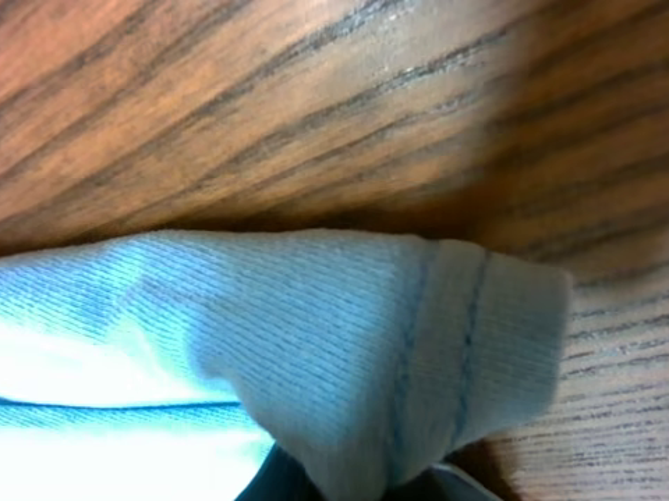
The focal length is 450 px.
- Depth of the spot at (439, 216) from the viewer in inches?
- Around 2.7 inches
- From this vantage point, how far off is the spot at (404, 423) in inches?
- Around 2.6 inches
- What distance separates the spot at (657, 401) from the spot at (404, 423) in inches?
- Around 1.8 inches
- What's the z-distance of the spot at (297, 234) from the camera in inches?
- Around 2.9 inches
